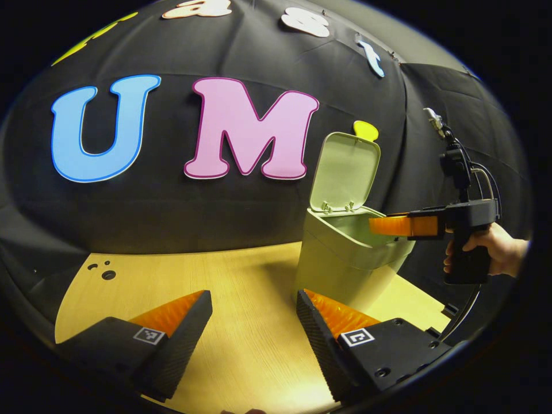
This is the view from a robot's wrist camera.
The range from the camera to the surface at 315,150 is 21.5 in.
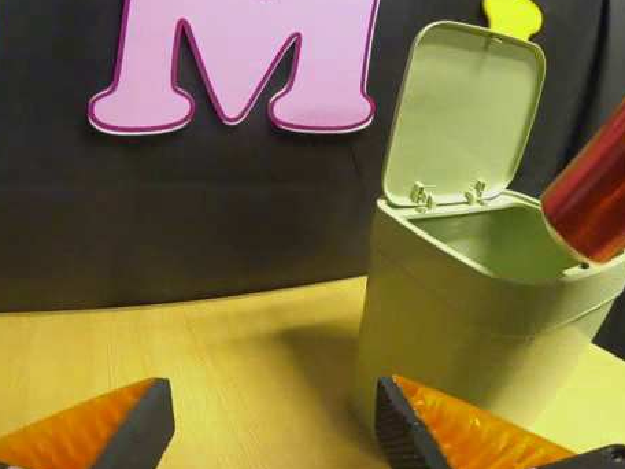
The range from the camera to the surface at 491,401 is 12.0 in.
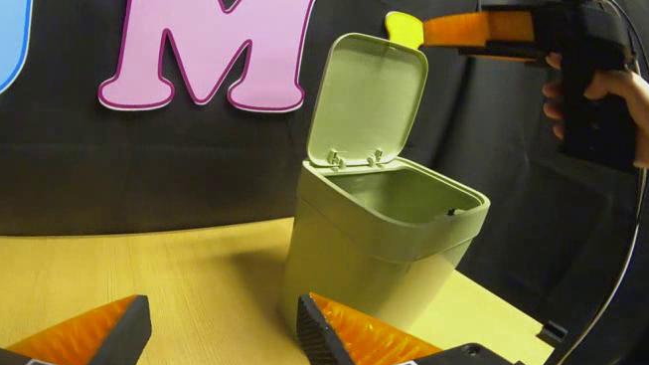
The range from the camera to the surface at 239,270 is 21.8 in.
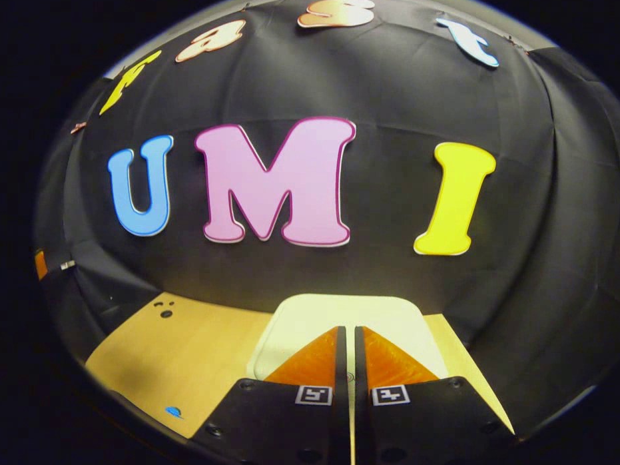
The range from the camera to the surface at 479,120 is 11.7 in.
